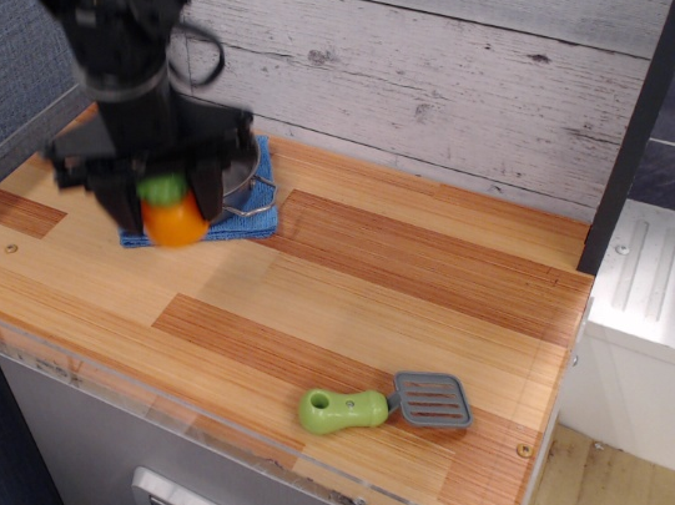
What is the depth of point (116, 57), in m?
0.30
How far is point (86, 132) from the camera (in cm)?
36.5
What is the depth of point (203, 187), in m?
0.38
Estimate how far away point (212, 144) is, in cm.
36.9
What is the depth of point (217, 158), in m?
0.37
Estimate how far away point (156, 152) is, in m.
0.36
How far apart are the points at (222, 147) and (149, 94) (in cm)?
6.6
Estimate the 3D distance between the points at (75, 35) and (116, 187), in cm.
8.8
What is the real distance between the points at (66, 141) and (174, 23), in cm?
8.6
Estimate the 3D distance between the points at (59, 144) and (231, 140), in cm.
8.3
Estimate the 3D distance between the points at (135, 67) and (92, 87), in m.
0.02
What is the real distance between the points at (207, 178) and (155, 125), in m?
0.04
